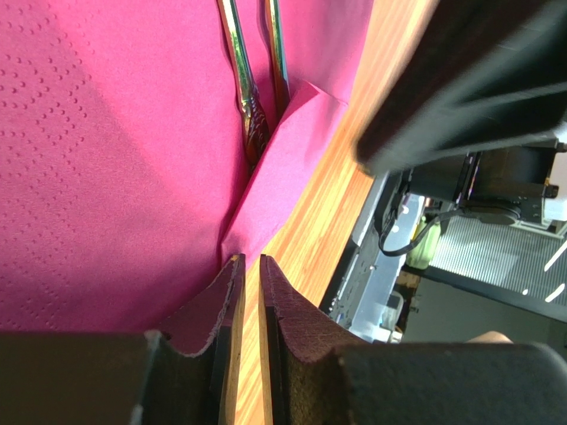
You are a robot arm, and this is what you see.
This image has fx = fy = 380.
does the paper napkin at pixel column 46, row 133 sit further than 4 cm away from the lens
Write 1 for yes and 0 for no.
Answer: 1
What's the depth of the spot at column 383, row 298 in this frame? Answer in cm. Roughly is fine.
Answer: 78 cm
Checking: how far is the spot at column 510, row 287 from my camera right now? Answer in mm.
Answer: 4169 mm
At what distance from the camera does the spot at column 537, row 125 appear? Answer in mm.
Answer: 163 mm
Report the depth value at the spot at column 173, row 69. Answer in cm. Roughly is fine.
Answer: 9 cm
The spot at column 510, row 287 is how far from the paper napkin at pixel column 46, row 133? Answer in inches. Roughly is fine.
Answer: 190 in
